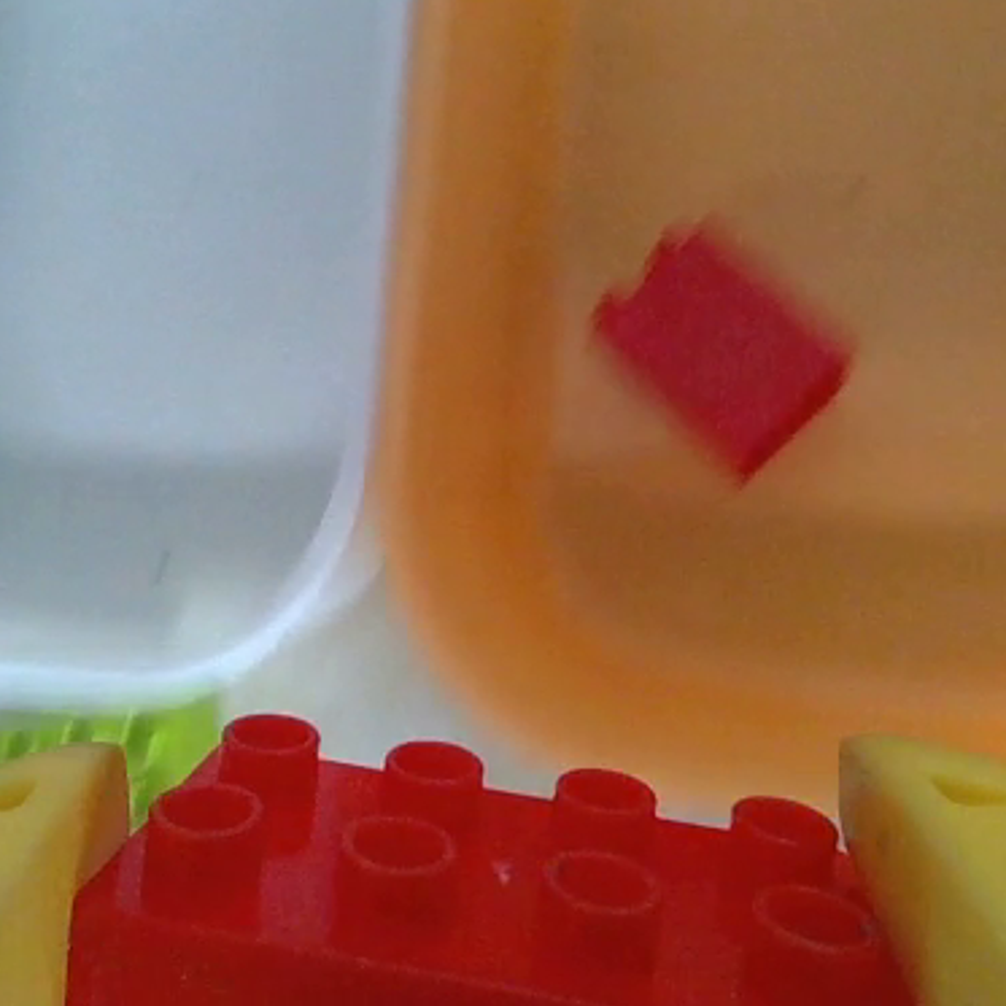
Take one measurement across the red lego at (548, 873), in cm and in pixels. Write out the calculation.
Physical size ≈ 4.9 cm
Edges: (101, 873), (848, 873)
Size in the image = 848 − 101 = 747 px
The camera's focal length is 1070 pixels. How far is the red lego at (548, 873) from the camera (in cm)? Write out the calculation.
Depth = focal length × physical size / size in the image = 1070 × 4.9 / 747 = 7.0 cm
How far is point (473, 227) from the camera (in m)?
0.214
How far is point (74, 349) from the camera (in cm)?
28.3
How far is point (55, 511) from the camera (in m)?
0.275
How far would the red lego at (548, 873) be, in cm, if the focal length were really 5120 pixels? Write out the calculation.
Depth = focal length × physical size / size in the image = 5120 × 4.9 / 747 = 33.6 cm
